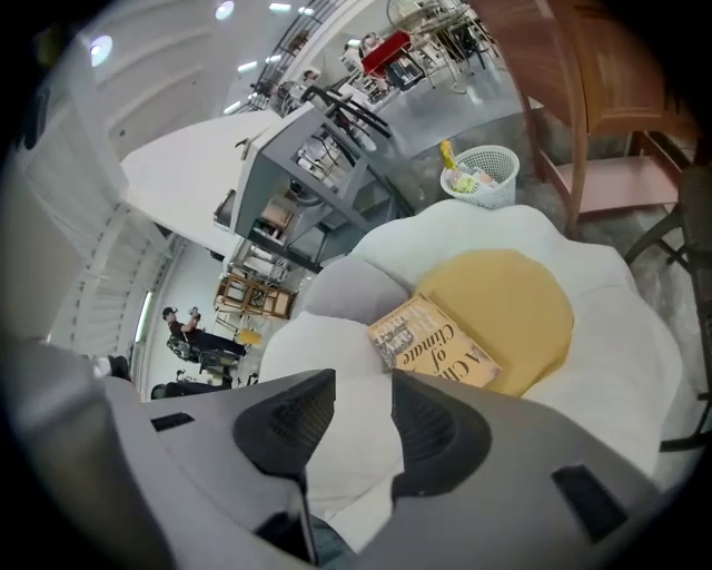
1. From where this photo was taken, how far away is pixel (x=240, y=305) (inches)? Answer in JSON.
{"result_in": 69.5}
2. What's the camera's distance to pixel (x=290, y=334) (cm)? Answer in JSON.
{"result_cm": 41.4}
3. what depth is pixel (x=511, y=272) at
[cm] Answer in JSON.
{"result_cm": 30.0}
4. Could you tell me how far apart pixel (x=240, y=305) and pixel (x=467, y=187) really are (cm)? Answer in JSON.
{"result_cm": 227.1}
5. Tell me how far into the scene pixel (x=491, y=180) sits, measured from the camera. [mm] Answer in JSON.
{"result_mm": 452}
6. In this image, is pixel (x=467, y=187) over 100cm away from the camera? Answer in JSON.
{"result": false}
